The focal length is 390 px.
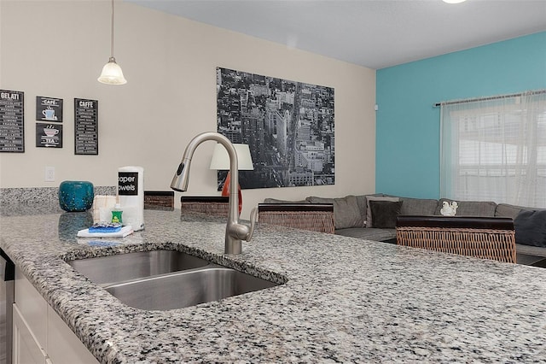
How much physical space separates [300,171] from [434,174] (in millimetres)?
1800

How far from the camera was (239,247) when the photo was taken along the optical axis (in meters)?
1.15

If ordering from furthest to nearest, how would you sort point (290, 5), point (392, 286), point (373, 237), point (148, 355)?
point (373, 237) > point (290, 5) > point (392, 286) > point (148, 355)

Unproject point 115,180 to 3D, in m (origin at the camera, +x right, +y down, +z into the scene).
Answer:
(-1.37, -0.01, 3.42)

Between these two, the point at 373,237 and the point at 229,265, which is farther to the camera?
the point at 373,237

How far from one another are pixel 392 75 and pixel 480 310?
5356mm

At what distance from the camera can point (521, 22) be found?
394 centimetres

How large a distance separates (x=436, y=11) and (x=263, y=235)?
3.22 m

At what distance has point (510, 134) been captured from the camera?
443 cm

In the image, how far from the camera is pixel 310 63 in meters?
5.01

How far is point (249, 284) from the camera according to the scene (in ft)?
3.40

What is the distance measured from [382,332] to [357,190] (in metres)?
5.11

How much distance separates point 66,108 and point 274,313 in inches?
123

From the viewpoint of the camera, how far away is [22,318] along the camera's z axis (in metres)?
1.26

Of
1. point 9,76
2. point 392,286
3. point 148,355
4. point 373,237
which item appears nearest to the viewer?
point 148,355

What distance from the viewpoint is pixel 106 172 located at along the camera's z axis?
3387 mm

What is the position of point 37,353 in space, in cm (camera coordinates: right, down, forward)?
(-63, 46, 105)

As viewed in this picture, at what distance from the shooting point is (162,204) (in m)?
2.84

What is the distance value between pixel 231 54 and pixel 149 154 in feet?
4.70

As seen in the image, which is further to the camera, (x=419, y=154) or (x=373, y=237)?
(x=419, y=154)

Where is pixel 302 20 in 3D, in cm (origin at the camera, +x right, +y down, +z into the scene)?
(29, -159, 390)

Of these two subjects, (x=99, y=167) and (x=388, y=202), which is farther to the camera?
(x=388, y=202)

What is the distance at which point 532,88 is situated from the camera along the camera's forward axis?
14.0 ft
